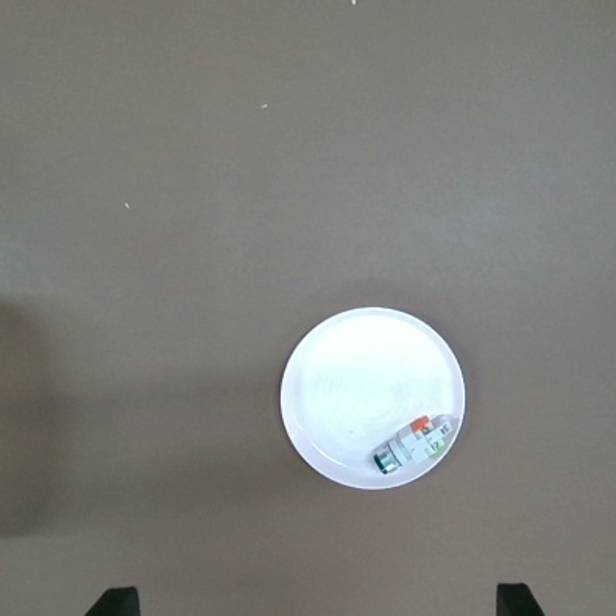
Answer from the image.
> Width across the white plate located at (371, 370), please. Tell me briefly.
Around 18.4 cm, I'd say.
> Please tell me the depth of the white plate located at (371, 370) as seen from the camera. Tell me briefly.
Depth: 61.3 cm.
